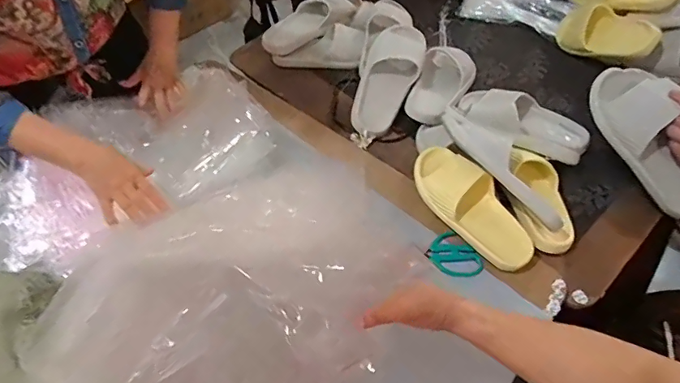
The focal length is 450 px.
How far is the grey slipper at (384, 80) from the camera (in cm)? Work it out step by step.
Edge pixels: (406, 25), (369, 135)
Actual span across the line of sight: about 25.4 cm
Span in pixels = sqrt((406 - 369)^2 + (135 - 25)^2) = 116 px
Depth = focal length * actual span / span in pixels = 450 * 25.4 / 116 = 98.5 cm
